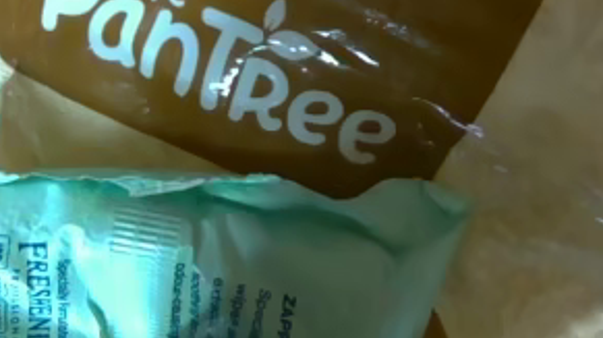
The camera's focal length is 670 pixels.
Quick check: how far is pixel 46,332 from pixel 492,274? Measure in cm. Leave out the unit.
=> 6.3
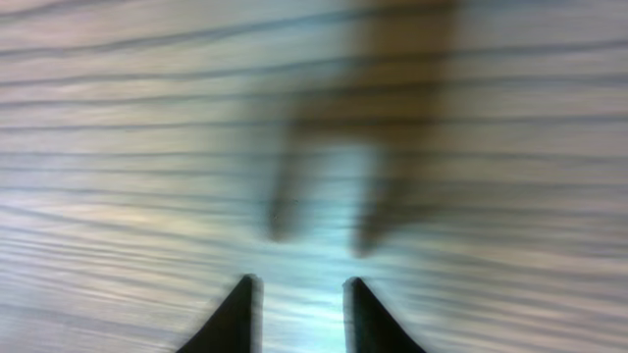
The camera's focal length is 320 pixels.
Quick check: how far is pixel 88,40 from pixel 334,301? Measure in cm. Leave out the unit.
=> 11.1
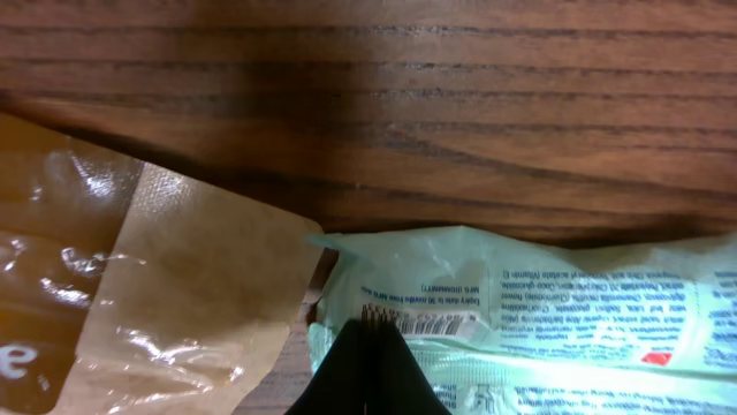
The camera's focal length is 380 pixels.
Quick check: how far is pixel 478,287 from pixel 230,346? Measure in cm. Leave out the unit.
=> 6.4
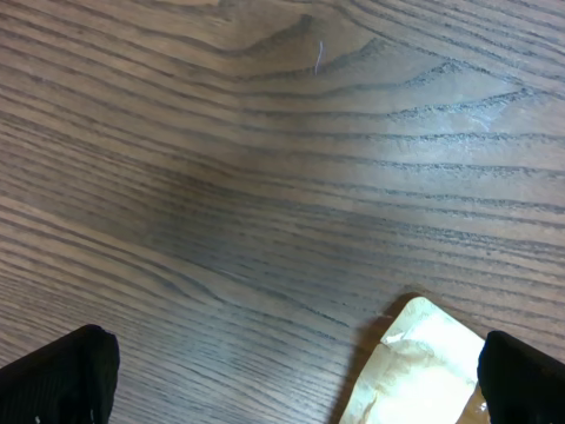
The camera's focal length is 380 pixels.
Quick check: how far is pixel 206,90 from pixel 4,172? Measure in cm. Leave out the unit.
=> 10.9
